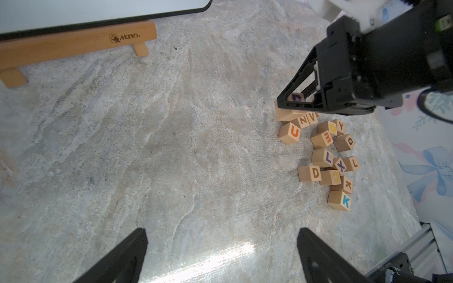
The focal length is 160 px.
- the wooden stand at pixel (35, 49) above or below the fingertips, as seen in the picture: Above.
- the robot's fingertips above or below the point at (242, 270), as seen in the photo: Above.
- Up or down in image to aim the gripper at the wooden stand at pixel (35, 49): Up.
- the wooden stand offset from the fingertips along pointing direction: 5.0 inches.
